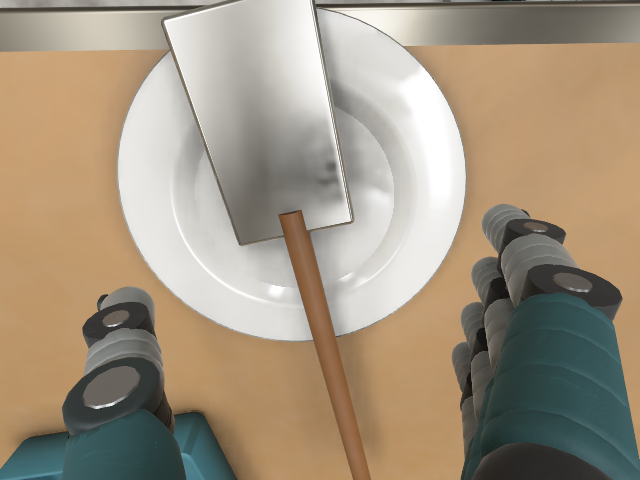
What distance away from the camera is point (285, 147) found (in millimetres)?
218

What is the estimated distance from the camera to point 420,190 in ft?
0.82

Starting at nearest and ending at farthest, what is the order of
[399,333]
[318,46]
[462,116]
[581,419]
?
[581,419] < [318,46] < [462,116] < [399,333]

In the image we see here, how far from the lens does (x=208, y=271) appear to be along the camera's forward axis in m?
0.28

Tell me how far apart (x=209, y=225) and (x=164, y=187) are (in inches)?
1.75

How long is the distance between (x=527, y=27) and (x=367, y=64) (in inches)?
4.39

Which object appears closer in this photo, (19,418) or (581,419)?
(581,419)

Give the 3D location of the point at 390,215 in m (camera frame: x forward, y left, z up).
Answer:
(0.269, -0.058, 0.020)

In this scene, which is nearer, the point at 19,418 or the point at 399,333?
the point at 399,333

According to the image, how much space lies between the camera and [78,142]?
0.801 ft

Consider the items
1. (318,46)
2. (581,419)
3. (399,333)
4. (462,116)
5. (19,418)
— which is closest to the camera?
(581,419)

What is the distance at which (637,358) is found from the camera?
353 mm

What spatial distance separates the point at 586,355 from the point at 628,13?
0.931ft

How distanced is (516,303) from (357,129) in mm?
184

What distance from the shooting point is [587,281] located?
2.88 inches

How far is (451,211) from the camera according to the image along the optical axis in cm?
25.6

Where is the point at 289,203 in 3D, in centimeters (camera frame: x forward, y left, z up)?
(23.4, 2.2, 2.6)

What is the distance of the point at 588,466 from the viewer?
0.127ft

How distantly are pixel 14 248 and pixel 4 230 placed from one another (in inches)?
0.66

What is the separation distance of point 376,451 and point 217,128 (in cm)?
41.3

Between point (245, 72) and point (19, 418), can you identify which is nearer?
point (245, 72)

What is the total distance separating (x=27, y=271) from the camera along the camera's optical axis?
0.951ft

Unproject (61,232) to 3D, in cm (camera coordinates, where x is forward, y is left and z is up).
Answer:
(27.5, 21.5, 0.6)
